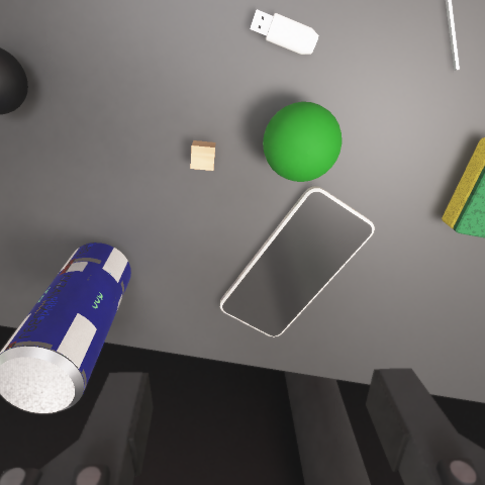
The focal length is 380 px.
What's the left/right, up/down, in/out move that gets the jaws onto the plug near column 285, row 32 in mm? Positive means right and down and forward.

31, -92, 205

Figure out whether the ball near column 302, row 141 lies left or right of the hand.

right

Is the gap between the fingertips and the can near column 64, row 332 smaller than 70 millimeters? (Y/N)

N

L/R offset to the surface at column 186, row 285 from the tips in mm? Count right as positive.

-43

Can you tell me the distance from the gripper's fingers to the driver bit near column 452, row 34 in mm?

270

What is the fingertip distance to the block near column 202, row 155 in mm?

200

